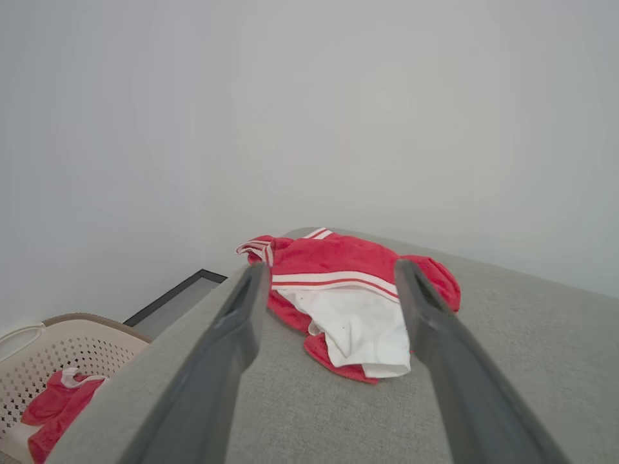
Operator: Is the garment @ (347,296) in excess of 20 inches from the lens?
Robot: No.
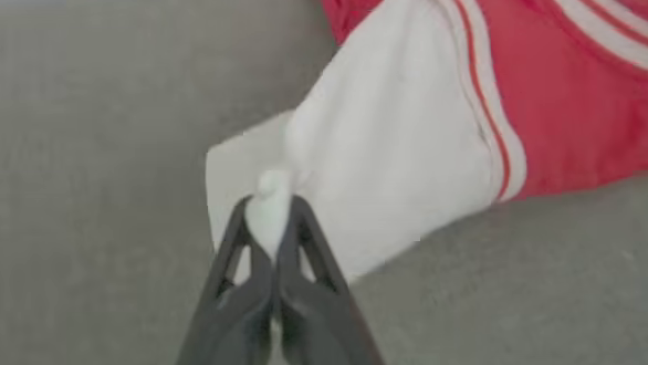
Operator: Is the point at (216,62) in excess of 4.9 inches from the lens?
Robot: Yes.
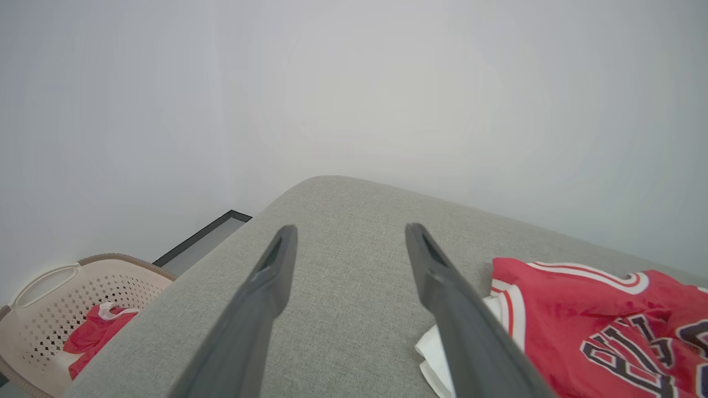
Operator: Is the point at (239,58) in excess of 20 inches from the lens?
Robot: Yes.
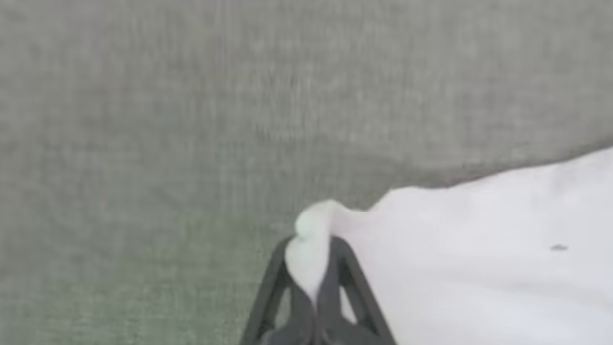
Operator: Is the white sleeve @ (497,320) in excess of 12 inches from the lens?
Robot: No.
